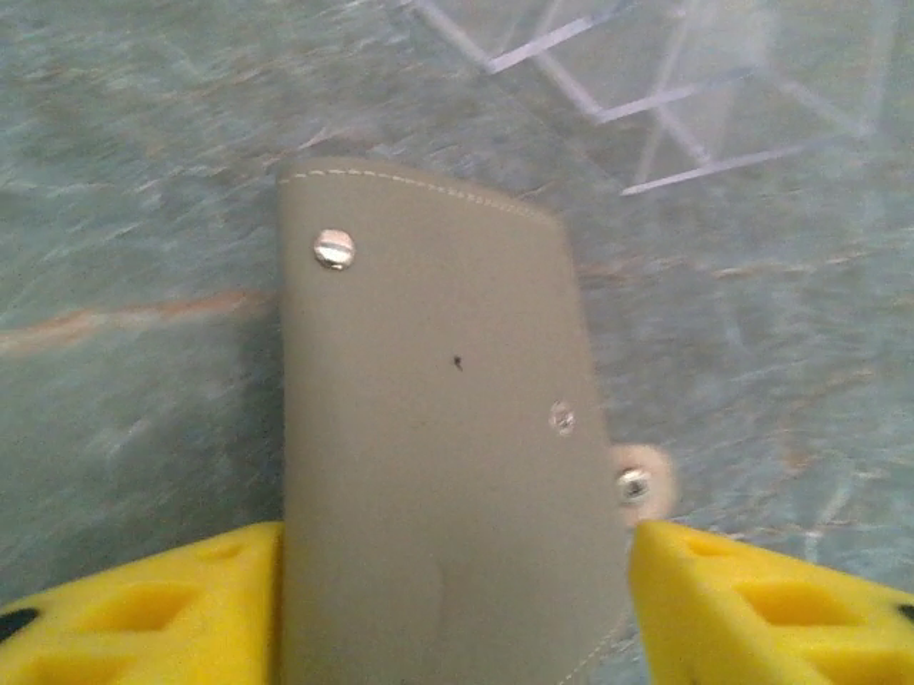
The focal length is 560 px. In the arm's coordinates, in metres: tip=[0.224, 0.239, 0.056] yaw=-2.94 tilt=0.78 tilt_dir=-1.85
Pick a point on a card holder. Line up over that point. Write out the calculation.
Card holder: at (429, 400)
Where the gripper would land: (450, 543)
Offset right in the image ≈ -0.003 m
Offset up in the image ≈ 0.025 m
Image right, in the arm's axes = (cos(yaw), sin(yaw)) = (cos(-2.94), sin(-2.94)) = (-0.980, -0.200)
Image up, in the arm's axes = (-sin(yaw), cos(yaw)) = (0.200, -0.980)
Move = offset right * image right + offset up * image up = -0.003 * (-0.980, -0.200) + 0.025 * (0.200, -0.980) = (0.008, -0.024) m
Target = tip + move = (0.224, 0.239) + (0.008, -0.024) = (0.232, 0.215) m
Length of the move = sqrt(0.008^2 + (-0.024)^2) = 0.025 m
Lined up to begin with (within 0.02 m)? 0.025 >= 0.02, so no
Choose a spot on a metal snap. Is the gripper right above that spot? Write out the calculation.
Metal snap: at (333, 250)
Where the gripper would land: (450, 543)
Offset right in the image ≈ -0.023 m
Offset up in the image ≈ 0.051 m
Image right, in the arm's axes = (cos(yaw), sin(yaw)) = (cos(-2.94), sin(-2.94)) = (-0.980, -0.200)
Image up, in the arm's axes = (-sin(yaw), cos(yaw)) = (0.200, -0.980)
Move = offset right * image right + offset up * image up = -0.023 * (-0.980, -0.200) + 0.051 * (0.200, -0.980) = (0.033, -0.045) m
Target = tip + move = (0.224, 0.239) + (0.033, -0.045) = (0.257, 0.194) m
Length of the move = sqrt(0.033^2 + (-0.045)^2) = 0.056 m
Lined up (within 0.02 m)? 0.056 >= 0.02, so no
